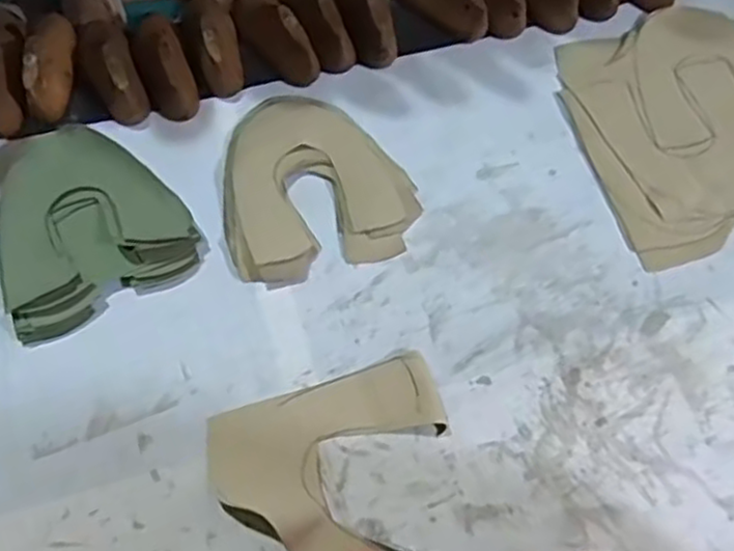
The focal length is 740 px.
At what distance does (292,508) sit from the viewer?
0.568 m

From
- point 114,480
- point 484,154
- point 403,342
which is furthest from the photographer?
point 484,154

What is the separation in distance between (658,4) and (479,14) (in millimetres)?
209

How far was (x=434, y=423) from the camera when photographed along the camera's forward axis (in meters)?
0.603

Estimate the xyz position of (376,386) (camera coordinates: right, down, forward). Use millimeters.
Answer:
(7, 90, 611)

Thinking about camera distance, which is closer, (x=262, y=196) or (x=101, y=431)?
(x=101, y=431)

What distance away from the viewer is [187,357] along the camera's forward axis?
0.626 m

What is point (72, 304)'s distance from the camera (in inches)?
24.49

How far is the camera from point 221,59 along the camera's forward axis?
2.326ft

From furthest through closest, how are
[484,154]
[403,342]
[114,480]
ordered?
[484,154] → [403,342] → [114,480]

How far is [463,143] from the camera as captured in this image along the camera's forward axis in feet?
2.405

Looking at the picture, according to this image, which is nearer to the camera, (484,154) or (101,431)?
(101,431)

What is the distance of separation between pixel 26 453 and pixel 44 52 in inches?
15.54

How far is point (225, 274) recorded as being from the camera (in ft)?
2.172

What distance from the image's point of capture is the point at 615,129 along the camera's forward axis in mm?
732

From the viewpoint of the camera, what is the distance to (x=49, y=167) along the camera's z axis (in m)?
0.661

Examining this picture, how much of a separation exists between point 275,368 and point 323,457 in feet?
0.275

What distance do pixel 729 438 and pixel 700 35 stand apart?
1.429ft

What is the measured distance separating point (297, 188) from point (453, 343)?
20.8 cm

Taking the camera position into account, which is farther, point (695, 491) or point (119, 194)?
point (119, 194)

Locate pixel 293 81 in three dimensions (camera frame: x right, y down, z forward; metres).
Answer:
(-0.075, -0.199, 0.754)

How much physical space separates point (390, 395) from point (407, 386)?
0.017 metres

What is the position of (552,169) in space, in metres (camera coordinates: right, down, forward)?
(0.174, -0.101, 0.715)
